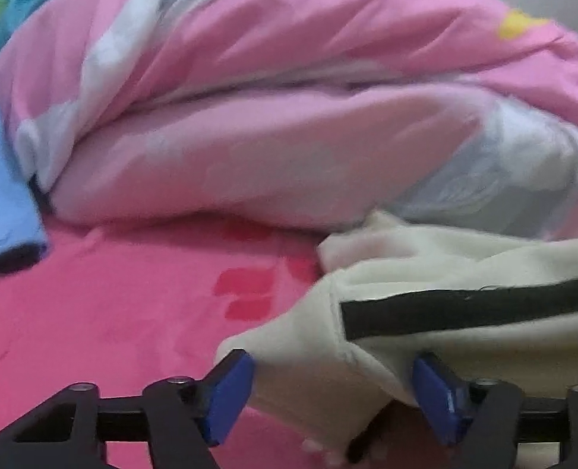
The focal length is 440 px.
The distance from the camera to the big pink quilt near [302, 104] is 36cm.
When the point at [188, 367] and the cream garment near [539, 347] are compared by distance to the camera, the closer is the cream garment near [539, 347].
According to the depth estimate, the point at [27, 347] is 23cm from the camera.
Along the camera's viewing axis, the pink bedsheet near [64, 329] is 25cm out.
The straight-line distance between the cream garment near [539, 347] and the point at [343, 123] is 27cm.
